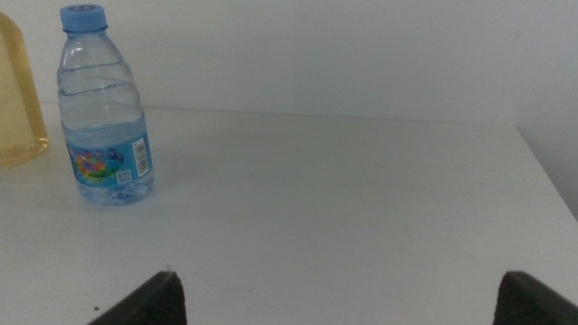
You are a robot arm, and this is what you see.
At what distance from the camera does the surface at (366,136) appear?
roughly 58.9 centimeters
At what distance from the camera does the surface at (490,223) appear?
roughly 43.1 centimeters
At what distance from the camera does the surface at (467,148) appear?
roughly 56.6 centimeters
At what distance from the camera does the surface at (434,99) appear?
roughly 61.2 centimeters
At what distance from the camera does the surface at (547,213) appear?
roughly 44.6 centimeters
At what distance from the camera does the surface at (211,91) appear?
roughly 63.1 centimeters
